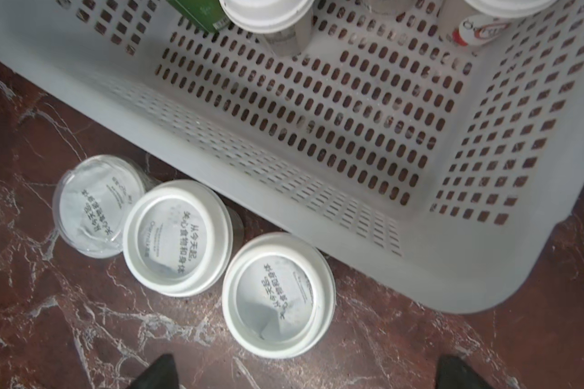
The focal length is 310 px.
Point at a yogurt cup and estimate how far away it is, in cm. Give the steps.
Pixel: (280, 285)
Endpoints: (222, 295), (335, 295)
Span in the image = 335 - 222 = 113 px
True span ≈ 6.9 cm
Distance from the camera = focal length * true span / span in the image = 310 * 6.9 / 113 = 18.9 cm
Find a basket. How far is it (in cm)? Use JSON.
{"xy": [413, 151], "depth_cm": 25.3}
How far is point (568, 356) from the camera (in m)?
0.23
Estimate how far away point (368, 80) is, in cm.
25.7
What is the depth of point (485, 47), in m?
0.24
